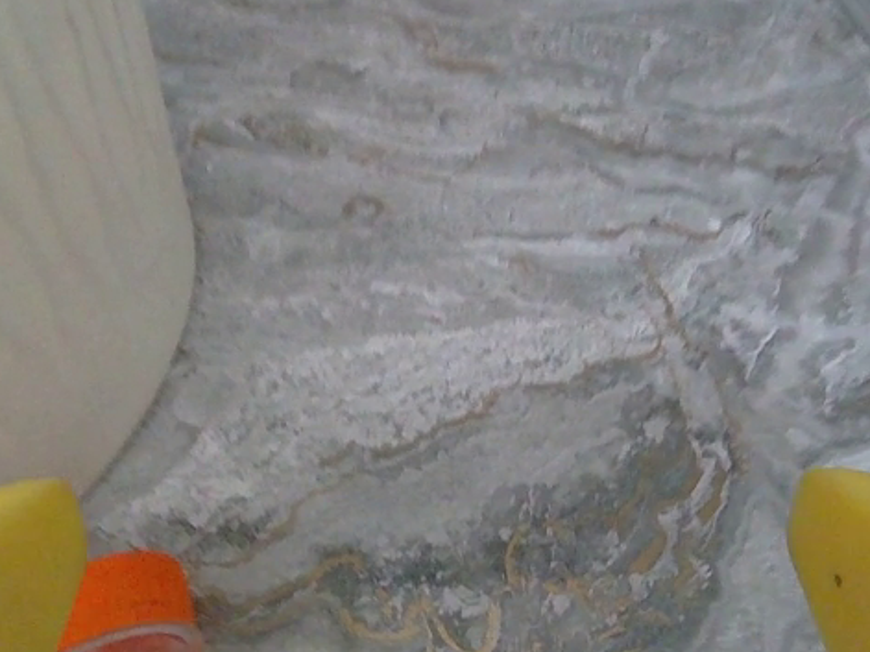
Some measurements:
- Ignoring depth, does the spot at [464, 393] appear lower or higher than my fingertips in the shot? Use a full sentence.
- The spot at [464, 393] is higher in the shot.
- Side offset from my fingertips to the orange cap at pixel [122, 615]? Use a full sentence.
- With respect to the gripper tips, the lateral displacement of the orange cap at pixel [122, 615] is 0.062m left.
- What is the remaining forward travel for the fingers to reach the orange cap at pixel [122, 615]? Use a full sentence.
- In the pointing direction, the distance still to close between the jaws and the orange cap at pixel [122, 615] is 0.028m.
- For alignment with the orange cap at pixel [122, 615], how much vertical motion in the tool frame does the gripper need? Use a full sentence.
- The up/down offset of the orange cap at pixel [122, 615] from the tool axis, in the end effector's frame, is 0.058m down.
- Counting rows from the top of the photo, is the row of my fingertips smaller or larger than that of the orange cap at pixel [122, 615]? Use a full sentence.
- The row number is smaller for the fingertips.
